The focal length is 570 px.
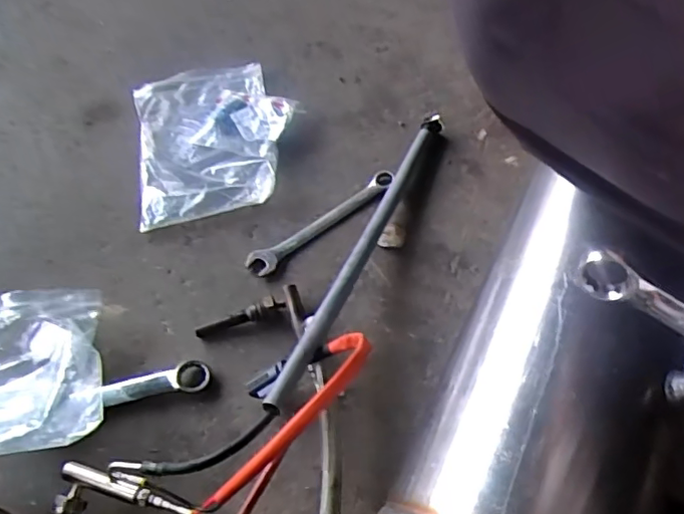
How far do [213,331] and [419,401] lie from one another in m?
0.206

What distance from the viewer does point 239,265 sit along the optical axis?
0.598m

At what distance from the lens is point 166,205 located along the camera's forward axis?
630 mm

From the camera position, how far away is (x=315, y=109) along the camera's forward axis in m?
0.710

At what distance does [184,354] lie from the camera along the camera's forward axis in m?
0.548

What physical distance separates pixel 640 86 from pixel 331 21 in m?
0.643

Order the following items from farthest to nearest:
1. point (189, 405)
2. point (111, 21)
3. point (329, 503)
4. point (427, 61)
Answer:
1. point (111, 21)
2. point (427, 61)
3. point (189, 405)
4. point (329, 503)

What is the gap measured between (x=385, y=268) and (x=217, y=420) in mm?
218

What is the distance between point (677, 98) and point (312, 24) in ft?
2.246

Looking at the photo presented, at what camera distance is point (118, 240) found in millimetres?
628

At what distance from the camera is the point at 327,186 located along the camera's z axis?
652 mm

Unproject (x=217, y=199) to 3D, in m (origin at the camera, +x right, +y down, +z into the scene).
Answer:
(-0.139, -0.064, 0.640)

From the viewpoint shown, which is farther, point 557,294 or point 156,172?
point 156,172

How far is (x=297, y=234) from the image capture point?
2.011ft

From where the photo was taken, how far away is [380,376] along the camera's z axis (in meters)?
0.532

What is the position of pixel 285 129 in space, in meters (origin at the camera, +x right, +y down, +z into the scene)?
(-0.067, -0.151, 0.678)

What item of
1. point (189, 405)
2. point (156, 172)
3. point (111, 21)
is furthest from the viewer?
point (111, 21)

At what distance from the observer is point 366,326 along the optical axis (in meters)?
0.557

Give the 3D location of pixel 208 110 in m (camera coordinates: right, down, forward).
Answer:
(-0.169, -0.184, 0.724)

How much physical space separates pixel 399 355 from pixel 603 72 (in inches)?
13.40

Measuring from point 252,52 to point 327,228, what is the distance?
0.350m

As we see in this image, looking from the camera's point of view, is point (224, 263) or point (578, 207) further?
point (224, 263)

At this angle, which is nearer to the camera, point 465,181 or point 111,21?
point 465,181
